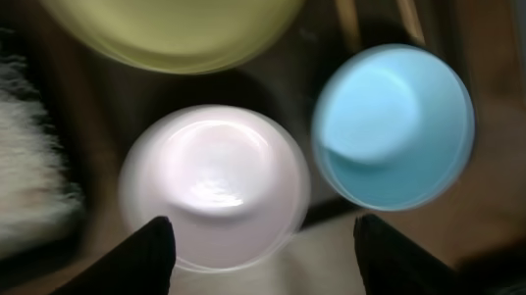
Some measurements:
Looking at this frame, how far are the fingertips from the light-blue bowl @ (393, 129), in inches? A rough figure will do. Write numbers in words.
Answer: Nine inches
